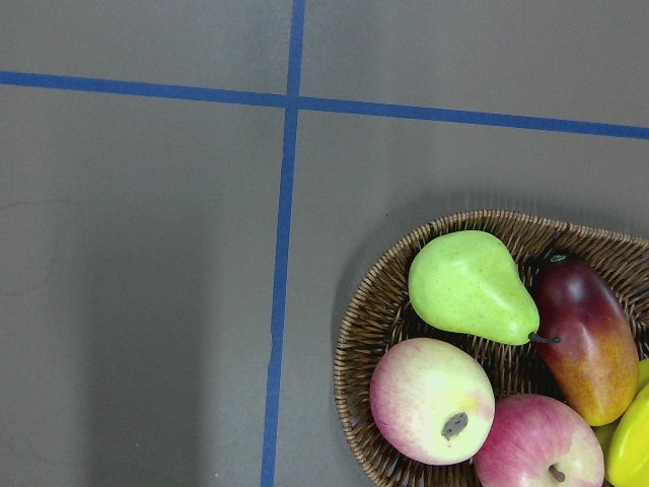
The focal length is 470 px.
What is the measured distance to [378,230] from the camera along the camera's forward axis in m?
0.371

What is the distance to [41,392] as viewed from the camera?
34.8cm

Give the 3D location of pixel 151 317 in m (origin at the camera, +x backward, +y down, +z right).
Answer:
(-0.356, 0.057, -0.132)

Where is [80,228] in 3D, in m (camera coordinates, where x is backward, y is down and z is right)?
(-0.352, -0.010, -0.184)

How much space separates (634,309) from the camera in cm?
38.2

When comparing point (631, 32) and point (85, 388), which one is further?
point (631, 32)

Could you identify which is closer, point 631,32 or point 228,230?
point 228,230

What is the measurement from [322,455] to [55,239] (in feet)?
0.861

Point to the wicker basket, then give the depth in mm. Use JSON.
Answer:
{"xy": [376, 324], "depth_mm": 357}

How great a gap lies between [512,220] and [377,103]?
0.451 feet

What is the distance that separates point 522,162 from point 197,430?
33.4 cm

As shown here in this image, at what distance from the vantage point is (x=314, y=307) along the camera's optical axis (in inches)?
14.42

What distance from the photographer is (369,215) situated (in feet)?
1.217

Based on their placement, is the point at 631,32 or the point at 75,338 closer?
the point at 75,338

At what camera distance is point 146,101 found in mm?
358

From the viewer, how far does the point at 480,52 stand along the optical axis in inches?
14.98

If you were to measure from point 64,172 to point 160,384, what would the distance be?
17.5 centimetres

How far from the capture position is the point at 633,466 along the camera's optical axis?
326 mm
